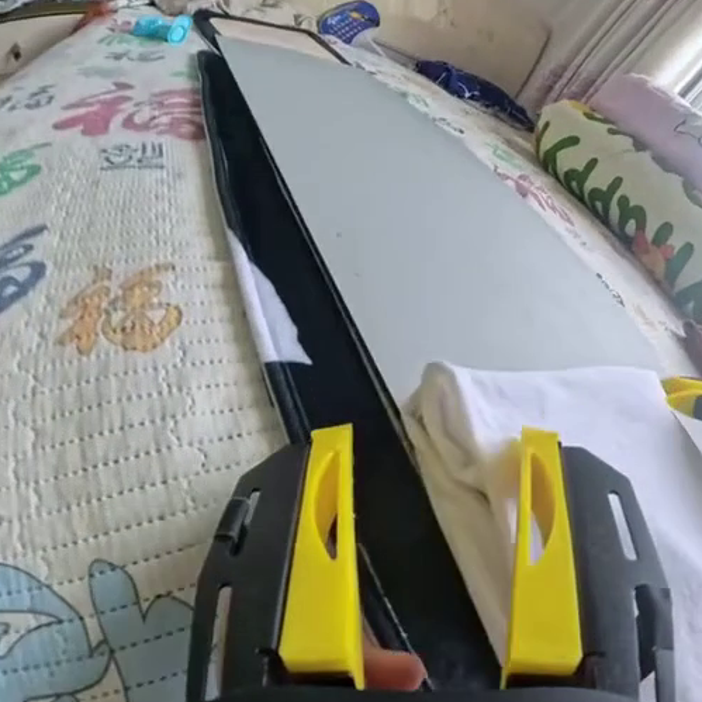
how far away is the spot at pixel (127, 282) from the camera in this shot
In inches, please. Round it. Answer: about 18 in
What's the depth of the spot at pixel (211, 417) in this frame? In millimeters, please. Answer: about 379 mm
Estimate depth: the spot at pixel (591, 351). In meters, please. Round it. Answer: about 0.67 m
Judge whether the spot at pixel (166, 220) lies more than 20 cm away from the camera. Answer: yes
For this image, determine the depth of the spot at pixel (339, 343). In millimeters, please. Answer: about 480 mm
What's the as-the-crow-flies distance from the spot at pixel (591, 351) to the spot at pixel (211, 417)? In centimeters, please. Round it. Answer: about 67 cm
